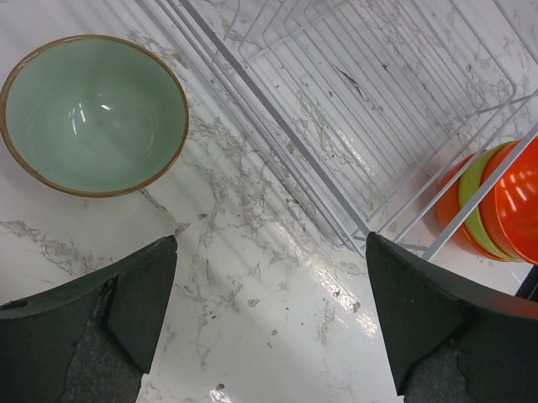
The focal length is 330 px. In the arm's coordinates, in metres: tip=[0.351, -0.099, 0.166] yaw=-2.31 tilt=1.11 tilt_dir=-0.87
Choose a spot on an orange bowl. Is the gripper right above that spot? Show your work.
Orange bowl: at (508, 211)
Going straight down, the gripper lands at: (231, 259)
Error right in the image ≈ 0.249 m
Error up in the image ≈ 0.040 m
Image right, in the arm's axes = (cos(yaw), sin(yaw)) = (cos(-2.31), sin(-2.31)) = (-0.674, -0.739)
Image up, in the arm's axes = (-sin(yaw), cos(yaw)) = (0.739, -0.674)
Move = error right · image right + error up · image up = 0.249 · (-0.674, -0.739) + 0.040 · (0.739, -0.674) = (-0.138, -0.211) m
Target = tip + move = (0.351, -0.099) + (-0.138, -0.211) = (0.213, -0.310) m
Length of the move = √((-0.138)² + (-0.211)²) = 0.252 m
Lined up (within 0.02 m)? 0.252 ≥ 0.02, so no
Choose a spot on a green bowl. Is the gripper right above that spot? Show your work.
Green bowl: at (94, 113)
Going straight down, the gripper lands at: (231, 259)
Error right in the image ≈ -0.123 m
Error up in the image ≈ 0.125 m
Image right, in the arm's axes = (cos(yaw), sin(yaw)) = (cos(-2.31), sin(-2.31)) = (-0.674, -0.739)
Image up, in the arm's axes = (-sin(yaw), cos(yaw)) = (0.739, -0.674)
Move = error right · image right + error up · image up = -0.123 · (-0.674, -0.739) + 0.125 · (0.739, -0.674) = (0.175, 0.007) m
Target = tip + move = (0.351, -0.099) + (0.175, 0.007) = (0.526, -0.092) m
Length of the move = √(0.175² + 0.007²) = 0.175 m
Lined up (within 0.02 m)? 0.175 ≥ 0.02, so no
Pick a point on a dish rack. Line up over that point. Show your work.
Dish rack: at (366, 96)
Going straight down, the gripper lands at: (231, 259)
Error right in the image ≈ 0.149 m
Error up in the image ≈ 0.181 m
Image right, in the arm's axes = (cos(yaw), sin(yaw)) = (cos(-2.31), sin(-2.31)) = (-0.674, -0.739)
Image up, in the arm's axes = (-sin(yaw), cos(yaw)) = (0.739, -0.674)
Move = error right · image right + error up · image up = 0.149 · (-0.674, -0.739) + 0.181 · (0.739, -0.674) = (0.033, -0.232) m
Target = tip + move = (0.351, -0.099) + (0.033, -0.232) = (0.384, -0.331) m
Length of the move = √(0.033² + (-0.232)²) = 0.234 m
Lined up before moving (within 0.02 m)? 0.234 ≥ 0.02, so no
